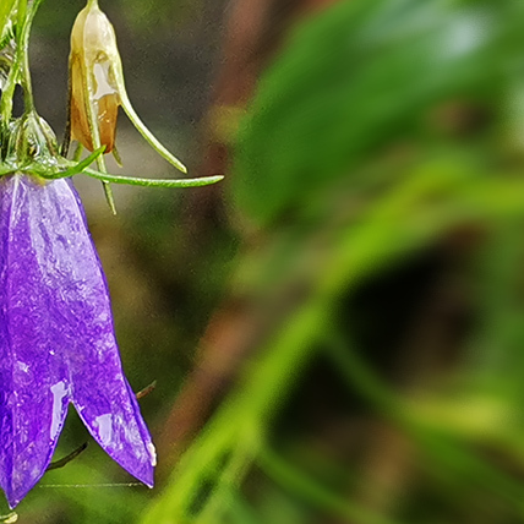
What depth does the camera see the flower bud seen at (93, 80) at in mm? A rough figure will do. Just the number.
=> 72
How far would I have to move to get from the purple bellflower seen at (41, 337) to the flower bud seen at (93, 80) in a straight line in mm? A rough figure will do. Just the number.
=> 17
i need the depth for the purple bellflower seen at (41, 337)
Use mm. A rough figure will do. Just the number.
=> 72
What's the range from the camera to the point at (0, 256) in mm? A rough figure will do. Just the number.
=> 72
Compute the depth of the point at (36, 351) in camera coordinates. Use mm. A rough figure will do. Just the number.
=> 72
